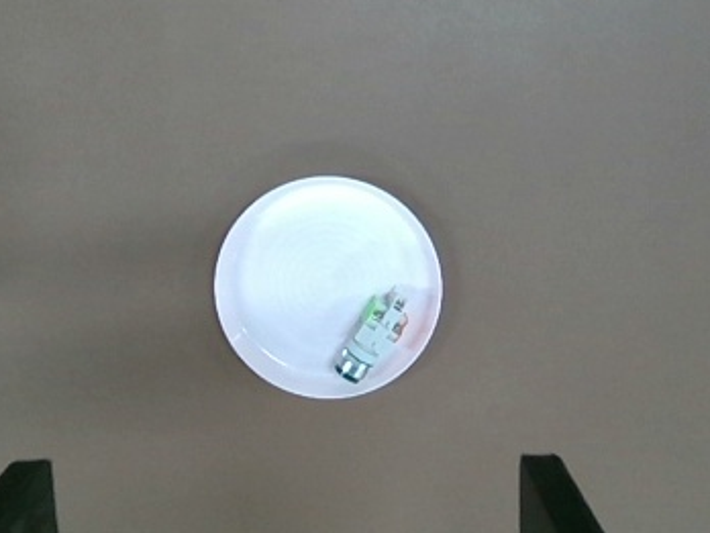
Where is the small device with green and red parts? It is on the round white plate.
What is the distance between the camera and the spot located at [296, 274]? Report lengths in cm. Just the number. 65.1
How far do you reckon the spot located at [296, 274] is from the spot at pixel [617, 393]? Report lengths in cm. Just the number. 28.7
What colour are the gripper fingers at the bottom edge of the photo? Black
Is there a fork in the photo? No, there isn't.
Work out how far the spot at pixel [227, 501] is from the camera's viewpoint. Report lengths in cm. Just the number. 70.4
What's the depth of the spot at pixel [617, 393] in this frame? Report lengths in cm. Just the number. 67.9
